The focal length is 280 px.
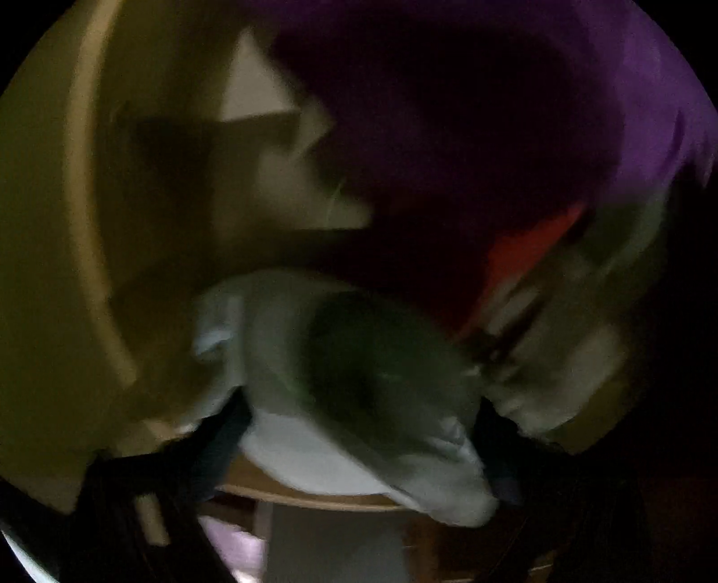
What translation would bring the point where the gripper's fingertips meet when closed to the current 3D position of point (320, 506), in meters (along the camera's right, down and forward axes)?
(-0.022, 0.087, 0.011)

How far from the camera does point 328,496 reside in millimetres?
144

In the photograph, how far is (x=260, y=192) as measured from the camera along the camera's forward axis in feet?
0.32

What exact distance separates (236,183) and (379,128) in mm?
59

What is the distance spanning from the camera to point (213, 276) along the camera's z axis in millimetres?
119

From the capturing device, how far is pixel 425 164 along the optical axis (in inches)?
3.48

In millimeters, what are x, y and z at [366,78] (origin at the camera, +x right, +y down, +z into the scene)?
(4, -80, 70)

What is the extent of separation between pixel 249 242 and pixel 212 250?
0.065ft

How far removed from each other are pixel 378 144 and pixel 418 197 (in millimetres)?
25

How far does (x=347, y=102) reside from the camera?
0.08 meters

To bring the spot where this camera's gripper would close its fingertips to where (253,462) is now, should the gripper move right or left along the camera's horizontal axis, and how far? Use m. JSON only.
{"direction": "left", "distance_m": 0.066}

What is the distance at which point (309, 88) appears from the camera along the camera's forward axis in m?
0.07

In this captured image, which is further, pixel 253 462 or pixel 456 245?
pixel 253 462

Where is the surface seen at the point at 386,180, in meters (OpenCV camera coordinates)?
(0.012, -0.048, 0.093)

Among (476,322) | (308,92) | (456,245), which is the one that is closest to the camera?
(308,92)

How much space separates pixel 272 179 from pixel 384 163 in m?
0.04

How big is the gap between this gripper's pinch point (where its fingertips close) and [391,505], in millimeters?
98

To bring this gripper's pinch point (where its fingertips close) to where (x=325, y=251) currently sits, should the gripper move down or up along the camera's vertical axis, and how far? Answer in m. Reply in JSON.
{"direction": "up", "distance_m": 0.060}

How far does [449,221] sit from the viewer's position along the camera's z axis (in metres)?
0.10

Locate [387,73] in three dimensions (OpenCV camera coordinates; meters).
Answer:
(0.011, -0.081, 0.068)

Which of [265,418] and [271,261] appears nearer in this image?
[265,418]

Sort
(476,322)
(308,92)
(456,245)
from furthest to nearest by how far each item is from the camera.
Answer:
(476,322)
(456,245)
(308,92)

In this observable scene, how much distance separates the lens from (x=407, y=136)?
0.08 m

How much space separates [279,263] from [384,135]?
68 mm

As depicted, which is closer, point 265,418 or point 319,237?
point 265,418

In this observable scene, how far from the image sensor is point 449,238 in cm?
10.5
